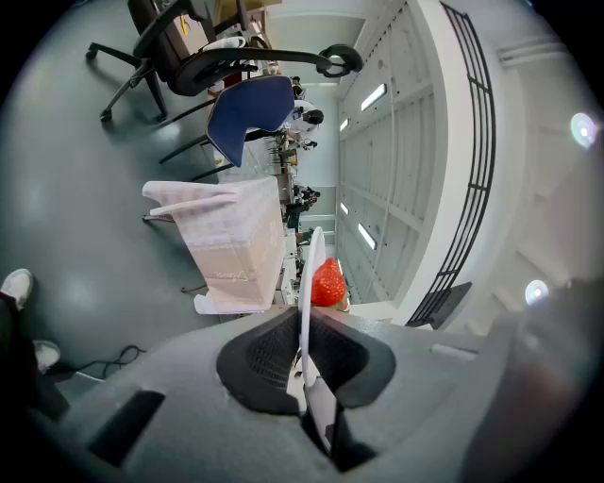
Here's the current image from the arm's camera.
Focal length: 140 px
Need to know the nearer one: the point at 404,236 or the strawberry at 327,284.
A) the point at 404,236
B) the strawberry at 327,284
B)
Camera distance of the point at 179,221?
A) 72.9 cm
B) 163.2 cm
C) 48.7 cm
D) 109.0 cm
C)
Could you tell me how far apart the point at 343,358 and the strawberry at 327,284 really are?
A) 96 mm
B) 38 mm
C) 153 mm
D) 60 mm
D)
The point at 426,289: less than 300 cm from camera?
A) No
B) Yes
B)
